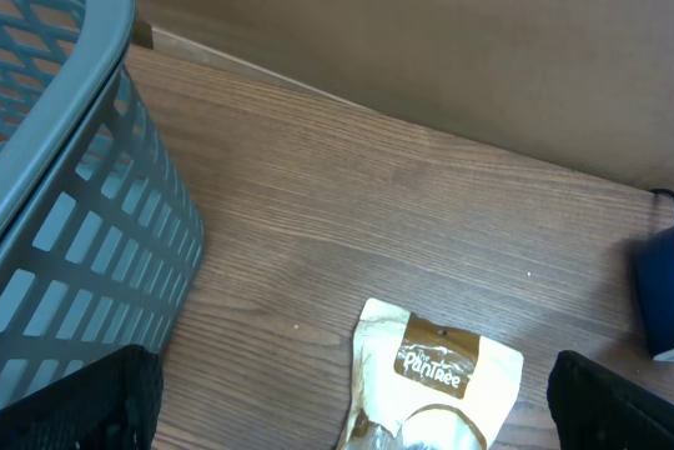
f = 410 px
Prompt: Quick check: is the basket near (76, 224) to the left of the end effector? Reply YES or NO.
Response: YES

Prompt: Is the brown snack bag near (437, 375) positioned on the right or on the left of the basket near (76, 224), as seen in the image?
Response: right

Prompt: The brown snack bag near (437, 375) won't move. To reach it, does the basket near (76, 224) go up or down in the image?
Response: down

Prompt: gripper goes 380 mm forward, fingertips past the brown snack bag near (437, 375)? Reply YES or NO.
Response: YES

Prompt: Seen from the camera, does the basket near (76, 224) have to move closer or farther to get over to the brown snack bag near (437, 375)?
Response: farther

